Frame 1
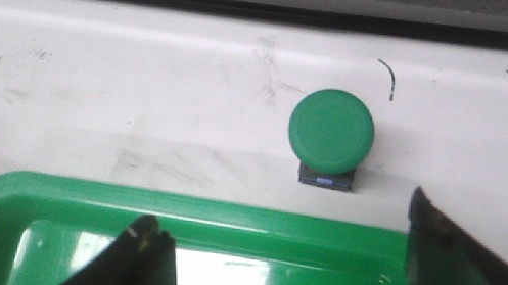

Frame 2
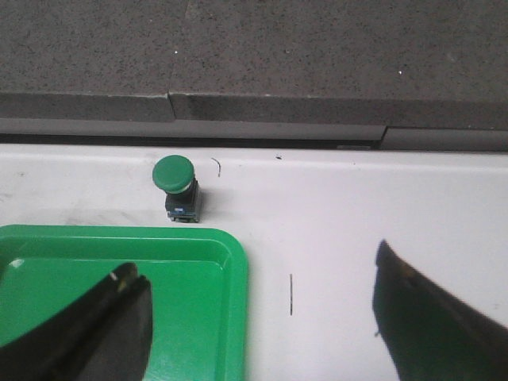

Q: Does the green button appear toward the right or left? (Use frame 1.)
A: right
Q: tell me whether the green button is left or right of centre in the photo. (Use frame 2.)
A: left
